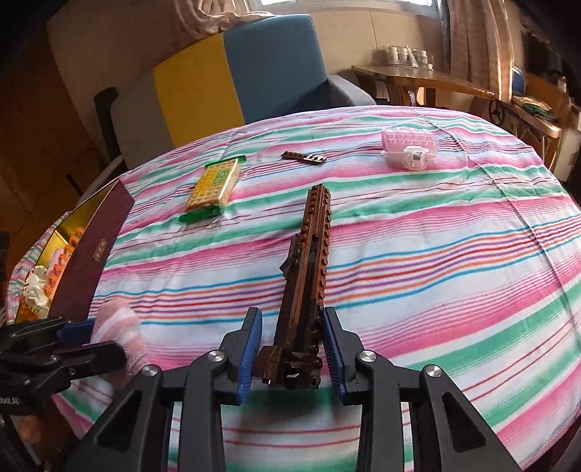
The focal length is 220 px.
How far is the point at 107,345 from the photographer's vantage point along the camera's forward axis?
0.287ft

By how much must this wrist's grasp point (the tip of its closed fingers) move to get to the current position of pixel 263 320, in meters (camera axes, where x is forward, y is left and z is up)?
(0.005, 0.018, -0.004)

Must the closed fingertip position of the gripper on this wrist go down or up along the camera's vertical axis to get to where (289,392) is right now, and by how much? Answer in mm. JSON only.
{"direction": "down", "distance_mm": 36}

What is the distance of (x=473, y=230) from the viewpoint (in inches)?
5.39

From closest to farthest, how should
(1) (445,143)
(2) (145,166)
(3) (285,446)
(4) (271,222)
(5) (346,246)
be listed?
(3) (285,446), (5) (346,246), (4) (271,222), (1) (445,143), (2) (145,166)

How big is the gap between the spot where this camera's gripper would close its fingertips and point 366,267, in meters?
0.058

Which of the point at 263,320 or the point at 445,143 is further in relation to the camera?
the point at 445,143

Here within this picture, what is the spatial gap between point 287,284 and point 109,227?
0.925 ft

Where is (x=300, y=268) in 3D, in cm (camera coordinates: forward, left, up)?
(12.9, -0.6, -0.8)

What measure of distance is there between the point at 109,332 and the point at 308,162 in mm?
254

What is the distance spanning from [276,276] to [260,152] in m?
0.210

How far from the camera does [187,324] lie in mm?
142

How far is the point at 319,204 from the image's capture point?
0.543 ft

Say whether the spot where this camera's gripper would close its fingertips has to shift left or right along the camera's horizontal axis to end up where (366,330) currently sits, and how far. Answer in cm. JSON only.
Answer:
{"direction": "right", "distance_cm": 4.2}

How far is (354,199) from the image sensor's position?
188 millimetres

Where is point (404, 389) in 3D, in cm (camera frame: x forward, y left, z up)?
(6.2, -4.1, -4.8)

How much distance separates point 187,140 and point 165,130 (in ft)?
0.448

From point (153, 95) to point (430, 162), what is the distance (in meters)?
1.145

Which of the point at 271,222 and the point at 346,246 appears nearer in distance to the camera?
the point at 346,246

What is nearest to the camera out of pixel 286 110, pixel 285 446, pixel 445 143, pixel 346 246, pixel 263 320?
pixel 285 446

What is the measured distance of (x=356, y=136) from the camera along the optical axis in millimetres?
269

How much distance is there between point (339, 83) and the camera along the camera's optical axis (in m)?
0.573

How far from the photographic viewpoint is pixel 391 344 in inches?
4.18

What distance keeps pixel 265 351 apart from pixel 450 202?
19.4 centimetres

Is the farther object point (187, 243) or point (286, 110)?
point (286, 110)

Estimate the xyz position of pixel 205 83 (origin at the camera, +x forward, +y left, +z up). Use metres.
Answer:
(0.689, 0.358, 0.727)

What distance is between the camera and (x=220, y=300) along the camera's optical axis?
0.494 feet
